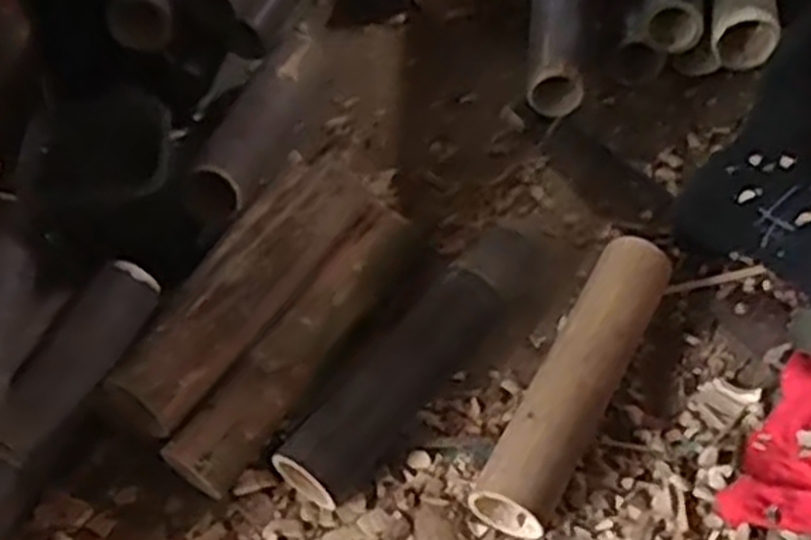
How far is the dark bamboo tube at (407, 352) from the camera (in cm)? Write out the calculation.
Edge pixels: (519, 231), (300, 492)
Real span ≈ 26.1 cm
Apparent span = √((519 − 300)² + (492 − 231)²) = 341 px
Focal length ≈ 930 px
Distance from the camera = focal length × real span ÷ apparent span = 930 × 26.1 ÷ 341 = 71.2 cm
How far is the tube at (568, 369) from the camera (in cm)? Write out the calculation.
Edge pixels: (649, 242), (497, 529)
Real span ≈ 24.6 cm
Apparent span = √((649 − 497)² + (529 − 242)²) = 325 px
Distance from the camera = focal length × real span ÷ apparent span = 930 × 24.6 ÷ 325 = 70.4 cm
